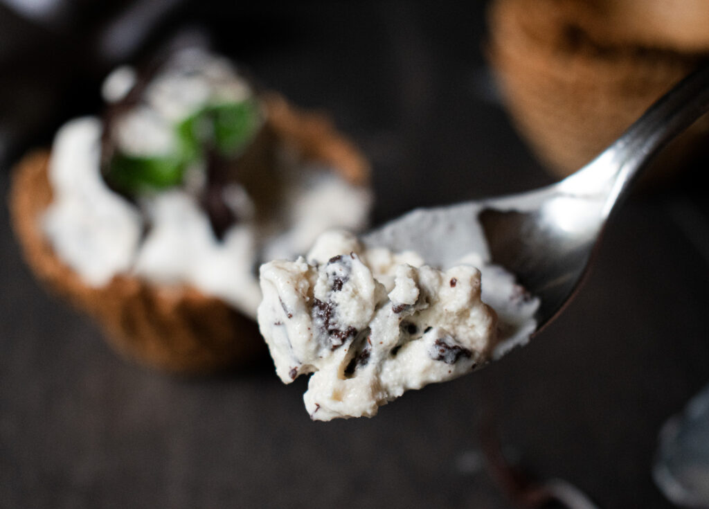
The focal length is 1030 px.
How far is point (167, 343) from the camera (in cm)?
29.6
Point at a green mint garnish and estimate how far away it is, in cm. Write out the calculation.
Pixel: (190, 147)
Endpoints: (113, 185), (259, 111)
Apparent size = sqrt((259 - 113)^2 + (185 - 111)^2) = 164 px
True size: about 4.8 cm
Distance = focal length * true size / apparent size = 1030 * 4.8 / 164 = 30.1 cm
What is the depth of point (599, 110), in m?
0.31
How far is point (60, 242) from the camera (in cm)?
30.2
